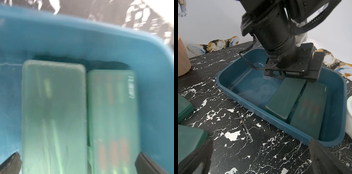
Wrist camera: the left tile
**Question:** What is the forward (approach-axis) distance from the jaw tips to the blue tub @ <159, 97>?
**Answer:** ~0.056 metres

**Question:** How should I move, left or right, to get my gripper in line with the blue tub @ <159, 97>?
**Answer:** Right

